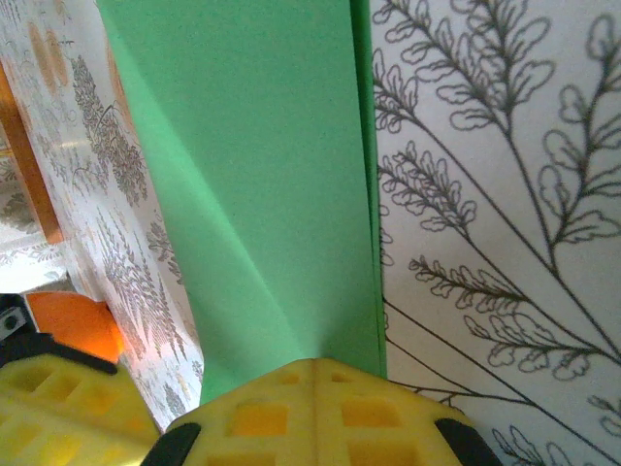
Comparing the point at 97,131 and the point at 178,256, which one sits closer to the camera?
the point at 178,256

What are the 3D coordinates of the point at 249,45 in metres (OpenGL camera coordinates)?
(-0.012, 0.036, -0.072)

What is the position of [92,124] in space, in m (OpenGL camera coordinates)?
(-0.109, 0.053, -0.185)

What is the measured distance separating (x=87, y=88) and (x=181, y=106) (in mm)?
102

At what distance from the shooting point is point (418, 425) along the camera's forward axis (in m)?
0.061

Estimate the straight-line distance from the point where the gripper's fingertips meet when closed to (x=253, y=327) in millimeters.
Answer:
29

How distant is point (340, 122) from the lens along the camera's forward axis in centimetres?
6.2

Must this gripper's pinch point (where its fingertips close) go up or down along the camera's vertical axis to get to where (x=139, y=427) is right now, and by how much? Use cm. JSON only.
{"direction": "down", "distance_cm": 2.8}

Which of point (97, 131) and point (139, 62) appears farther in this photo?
point (97, 131)

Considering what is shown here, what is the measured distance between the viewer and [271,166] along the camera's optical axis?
3.14 inches

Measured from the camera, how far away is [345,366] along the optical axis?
0.274 feet

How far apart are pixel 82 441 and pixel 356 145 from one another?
11.9 centimetres

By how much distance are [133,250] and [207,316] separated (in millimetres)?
88

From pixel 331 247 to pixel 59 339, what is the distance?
33.1 centimetres

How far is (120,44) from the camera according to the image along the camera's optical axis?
0.122 meters

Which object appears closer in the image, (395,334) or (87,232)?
(395,334)

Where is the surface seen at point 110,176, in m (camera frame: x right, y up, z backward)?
(-0.103, 0.029, -0.191)

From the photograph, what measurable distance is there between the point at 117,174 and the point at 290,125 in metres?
0.140

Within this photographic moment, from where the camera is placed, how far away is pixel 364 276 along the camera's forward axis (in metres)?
0.070

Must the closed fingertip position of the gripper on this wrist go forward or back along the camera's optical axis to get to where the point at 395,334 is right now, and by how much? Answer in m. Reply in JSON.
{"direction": "back", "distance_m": 0.023}

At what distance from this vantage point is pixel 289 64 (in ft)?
0.215

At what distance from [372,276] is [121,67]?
0.380 feet

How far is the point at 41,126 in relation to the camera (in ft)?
1.039

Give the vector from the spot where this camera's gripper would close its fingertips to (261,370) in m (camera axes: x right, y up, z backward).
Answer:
(-0.018, -0.008, -0.027)

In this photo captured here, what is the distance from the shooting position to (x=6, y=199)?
571mm

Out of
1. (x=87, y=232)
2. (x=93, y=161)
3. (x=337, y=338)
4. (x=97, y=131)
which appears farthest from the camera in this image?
(x=87, y=232)

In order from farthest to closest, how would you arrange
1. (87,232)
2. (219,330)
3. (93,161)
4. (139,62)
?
(87,232), (93,161), (219,330), (139,62)
